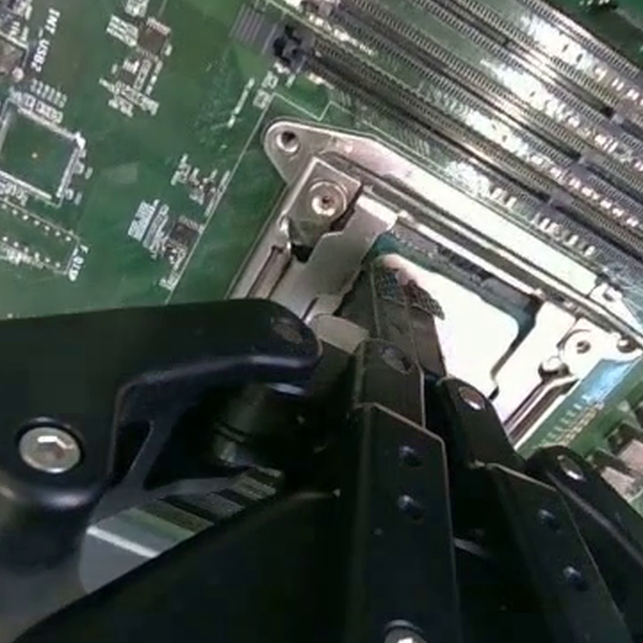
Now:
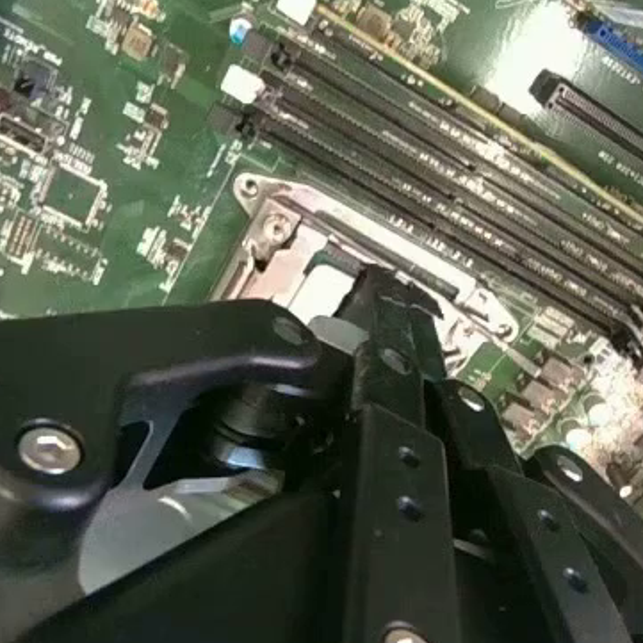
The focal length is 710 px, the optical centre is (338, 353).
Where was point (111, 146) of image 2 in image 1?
[90, 83]
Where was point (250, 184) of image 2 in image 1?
[288, 137]
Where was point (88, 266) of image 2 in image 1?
[61, 255]
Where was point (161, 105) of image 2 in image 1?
[161, 20]
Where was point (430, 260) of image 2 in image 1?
[535, 247]
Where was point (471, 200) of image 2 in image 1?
[601, 160]
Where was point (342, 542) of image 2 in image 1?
on the gripper
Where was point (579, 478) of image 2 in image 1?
on the gripper
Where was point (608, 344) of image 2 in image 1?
out of view
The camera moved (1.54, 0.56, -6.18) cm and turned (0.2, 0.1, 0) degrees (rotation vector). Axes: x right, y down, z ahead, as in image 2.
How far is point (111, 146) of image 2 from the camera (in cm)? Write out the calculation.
Same point in image 1: (90, 83)
Lens distortion: small
Corrected for the turn = (90, 83) rotated by (-0.2, -0.1, 0) degrees = (89, 86)
Parallax in y = 86 - 146 = -60 px
Pixels from centre = 86 - 353 = -267 px
Depth = (focal length · move down - pixels from centre · move ahead) / parallax = (710 · 0.56 - (-267) · (-6.18)) / (-60) = (397.6 - 1650.06) / (-60) = -1252.46 / (-60) = 20.9 cm
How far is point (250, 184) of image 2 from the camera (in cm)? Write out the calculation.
Same point in image 1: (288, 137)
Lens distortion: small
Corrected for the turn = (288, 137) rotated by (-0.2, -0.1, 0) degrees = (287, 140)
Parallax in y = 140 - 184 = -44 px
Pixels from centre = 140 - 353 = -213 px
Depth = (focal length · move down - pixels from centre · move ahead) / parallax = (710 · 0.56 - (-213) · (-6.18)) / (-44) = (397.6 - 1316.34) / (-44) = -918.74 / (-44) = 20.9 cm
